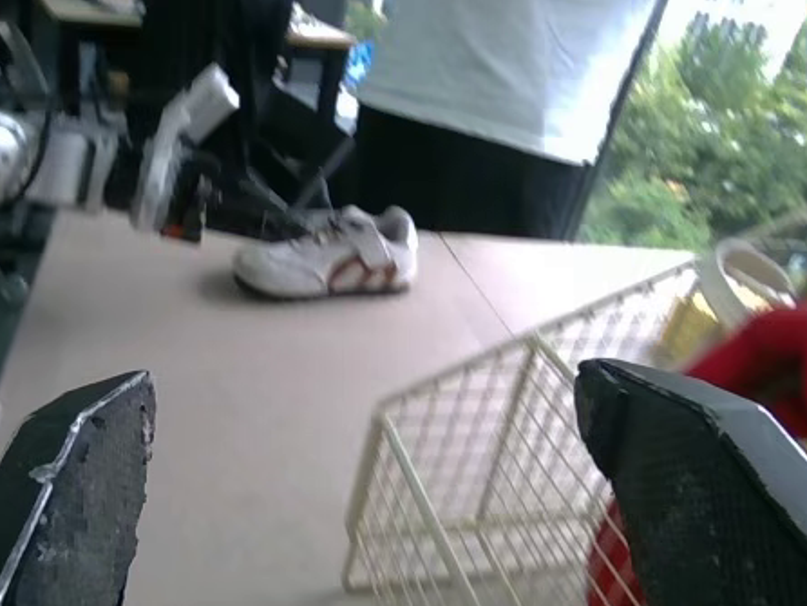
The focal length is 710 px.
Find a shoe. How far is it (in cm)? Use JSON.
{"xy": [355, 255], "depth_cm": 57.2}
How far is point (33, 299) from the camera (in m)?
0.519
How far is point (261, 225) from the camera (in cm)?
49.6
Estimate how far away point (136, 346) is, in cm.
48.3
